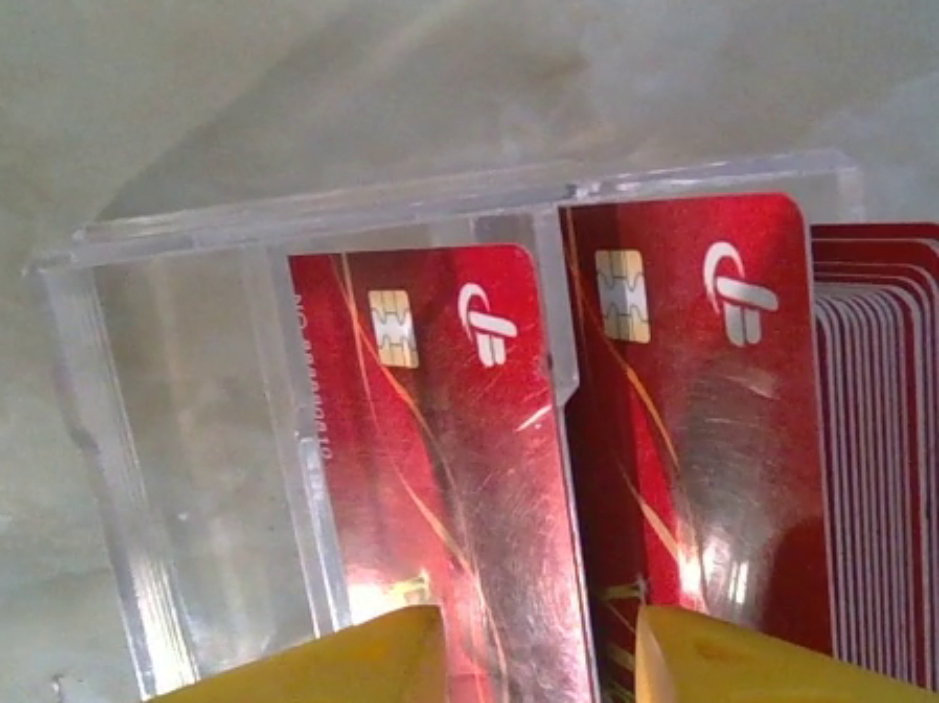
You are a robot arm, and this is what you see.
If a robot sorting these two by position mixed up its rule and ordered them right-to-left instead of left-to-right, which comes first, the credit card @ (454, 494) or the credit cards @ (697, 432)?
the credit cards
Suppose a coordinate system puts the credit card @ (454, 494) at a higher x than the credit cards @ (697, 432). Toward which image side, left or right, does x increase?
left
